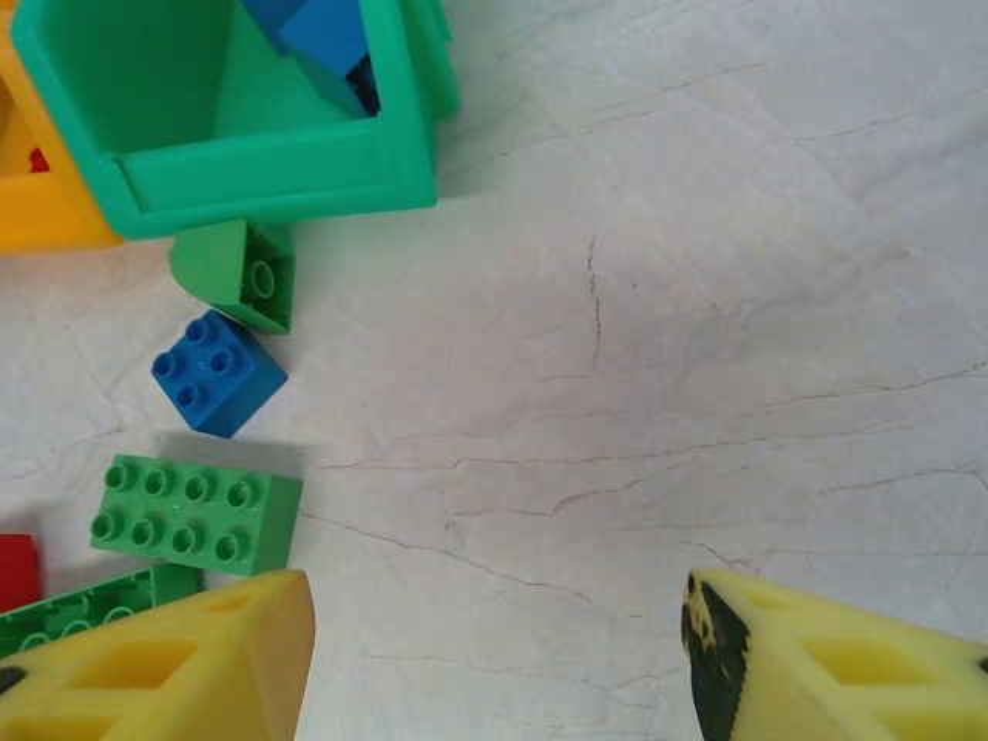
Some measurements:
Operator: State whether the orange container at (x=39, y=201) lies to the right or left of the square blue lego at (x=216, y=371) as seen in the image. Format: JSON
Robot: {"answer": "left"}
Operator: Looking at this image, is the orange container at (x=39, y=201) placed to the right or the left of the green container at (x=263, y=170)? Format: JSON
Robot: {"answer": "left"}
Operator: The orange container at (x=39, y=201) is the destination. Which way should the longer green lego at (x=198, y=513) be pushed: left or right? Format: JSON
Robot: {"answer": "left"}
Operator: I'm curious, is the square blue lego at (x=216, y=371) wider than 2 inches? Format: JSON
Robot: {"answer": false}
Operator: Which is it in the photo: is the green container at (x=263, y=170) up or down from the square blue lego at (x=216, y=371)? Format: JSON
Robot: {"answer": "up"}
